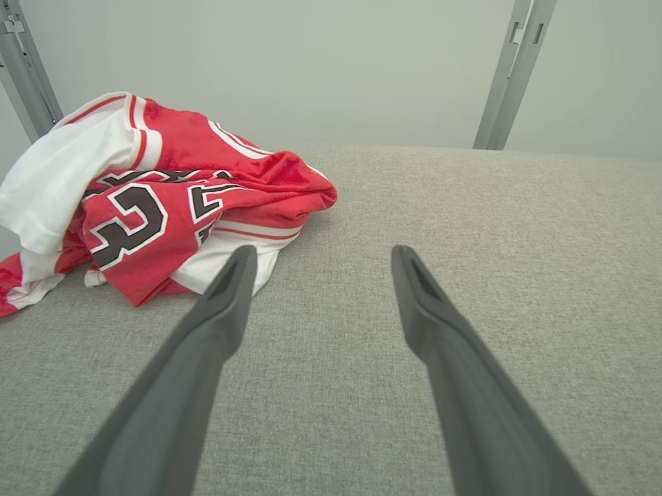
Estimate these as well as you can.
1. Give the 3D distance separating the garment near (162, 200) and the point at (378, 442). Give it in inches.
7.7 in
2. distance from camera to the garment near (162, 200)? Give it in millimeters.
212 mm
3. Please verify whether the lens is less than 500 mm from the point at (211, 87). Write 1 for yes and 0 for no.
0
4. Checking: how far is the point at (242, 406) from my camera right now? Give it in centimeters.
19.7 cm
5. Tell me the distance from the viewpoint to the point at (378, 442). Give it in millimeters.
189 mm
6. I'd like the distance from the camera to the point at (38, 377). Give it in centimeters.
20.3 cm
